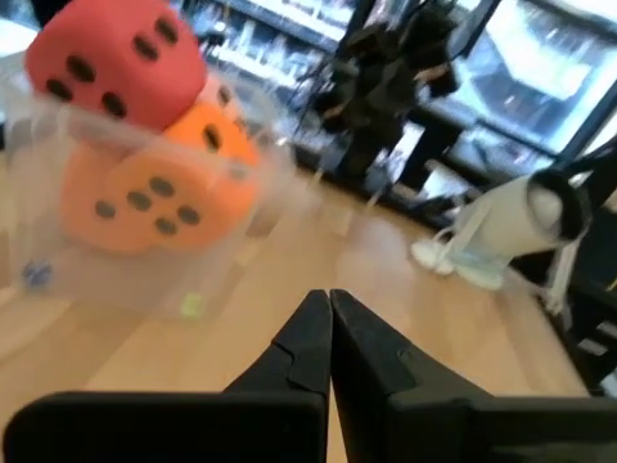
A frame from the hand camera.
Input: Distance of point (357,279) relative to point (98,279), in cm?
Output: 36.5 cm
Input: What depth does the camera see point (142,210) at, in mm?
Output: 296 mm
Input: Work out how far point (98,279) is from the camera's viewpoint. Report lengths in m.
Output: 0.330 m
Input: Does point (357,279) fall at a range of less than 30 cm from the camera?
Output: No
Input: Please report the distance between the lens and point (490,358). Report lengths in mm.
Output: 579 mm
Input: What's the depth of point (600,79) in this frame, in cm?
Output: 311.7 cm
